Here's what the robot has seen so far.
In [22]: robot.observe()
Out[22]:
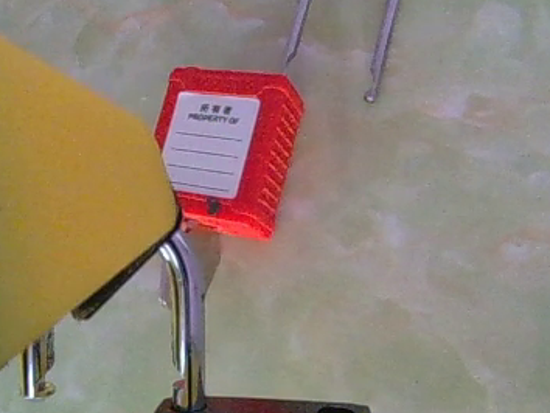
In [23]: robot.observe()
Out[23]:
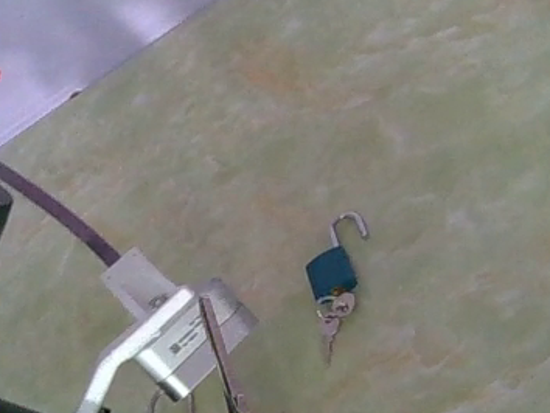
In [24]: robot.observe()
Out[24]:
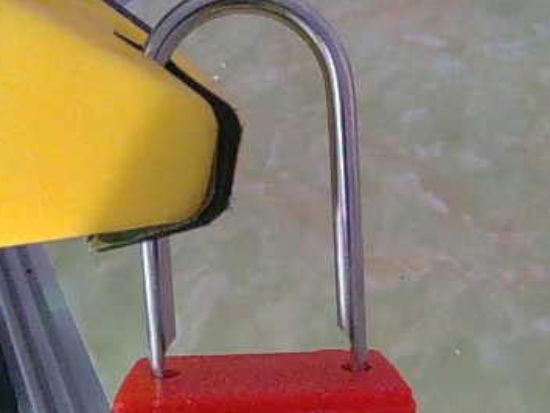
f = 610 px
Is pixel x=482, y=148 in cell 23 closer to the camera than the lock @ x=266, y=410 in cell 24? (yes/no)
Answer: no
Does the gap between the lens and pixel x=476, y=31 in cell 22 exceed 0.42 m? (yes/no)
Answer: no
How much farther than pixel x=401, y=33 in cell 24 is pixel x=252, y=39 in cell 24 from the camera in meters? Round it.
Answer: 0.06
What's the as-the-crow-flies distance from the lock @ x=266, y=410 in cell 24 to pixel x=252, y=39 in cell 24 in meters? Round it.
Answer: 0.41
